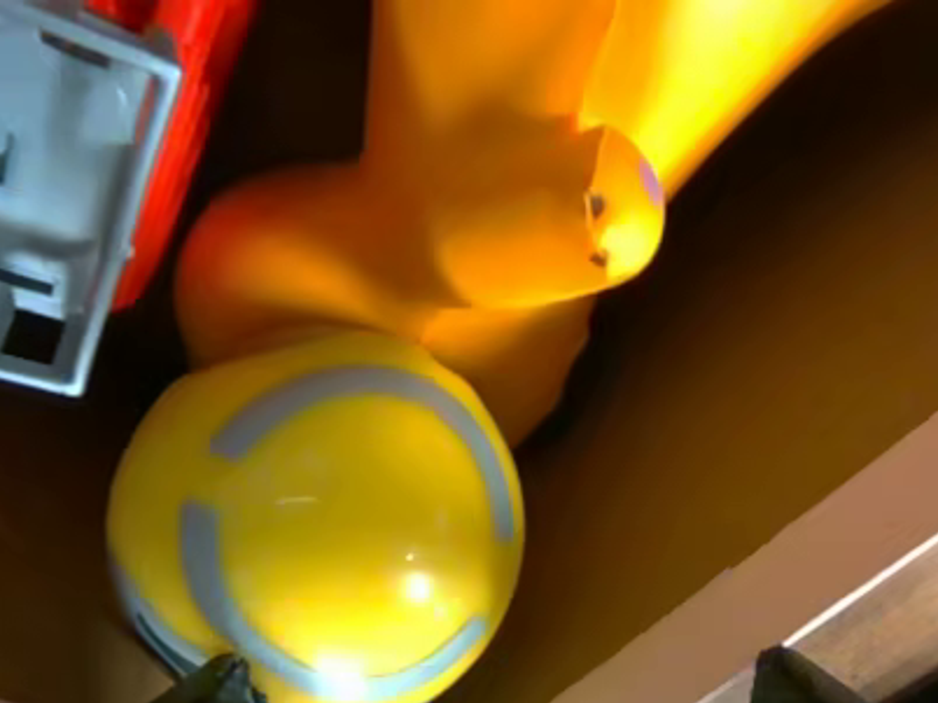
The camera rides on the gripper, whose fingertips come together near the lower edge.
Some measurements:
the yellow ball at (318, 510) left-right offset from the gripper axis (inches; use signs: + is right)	-0.9
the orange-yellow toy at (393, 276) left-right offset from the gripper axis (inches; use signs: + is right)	-0.6
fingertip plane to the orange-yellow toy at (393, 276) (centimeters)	3.1
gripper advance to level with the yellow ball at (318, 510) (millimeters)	10
